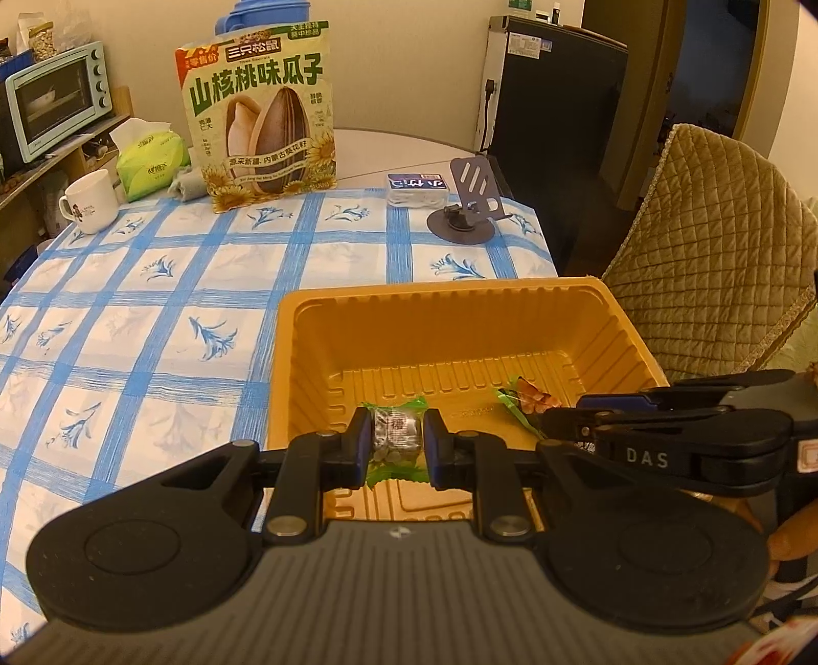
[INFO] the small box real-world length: 8.6 cm
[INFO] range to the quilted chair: 50.7 cm
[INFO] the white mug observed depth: 42.9 cm
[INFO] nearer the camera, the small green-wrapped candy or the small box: the small green-wrapped candy
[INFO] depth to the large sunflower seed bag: 42.1 cm
